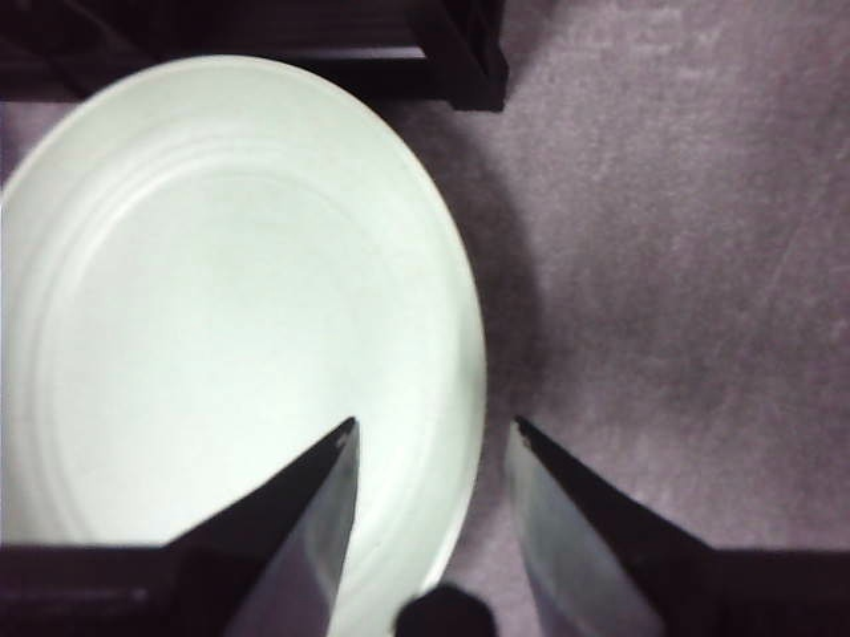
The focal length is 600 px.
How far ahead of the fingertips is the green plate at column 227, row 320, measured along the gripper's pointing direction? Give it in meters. Approx. 0.078 m
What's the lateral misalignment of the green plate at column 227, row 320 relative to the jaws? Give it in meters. Left: 0.072 m
